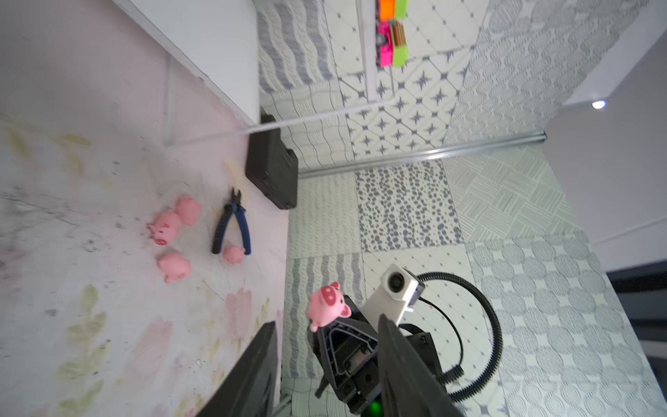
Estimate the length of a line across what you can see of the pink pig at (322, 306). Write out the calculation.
Physical size ≈ 3.5 cm
Endpoints: (306, 314), (343, 298)
Apparent size = √((343 − 306)² + (314 − 298)²) = 40 px
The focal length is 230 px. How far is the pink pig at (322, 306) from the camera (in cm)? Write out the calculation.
Depth = focal length × physical size ÷ apparent size = 230 × 3.5 ÷ 40 = 20.1 cm
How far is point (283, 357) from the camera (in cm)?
78.1
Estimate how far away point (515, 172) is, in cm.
81.9
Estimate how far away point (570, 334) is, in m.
0.63
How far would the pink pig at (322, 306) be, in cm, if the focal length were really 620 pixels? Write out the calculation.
Depth = focal length × physical size ÷ apparent size = 620 × 3.5 ÷ 40 = 54.2 cm
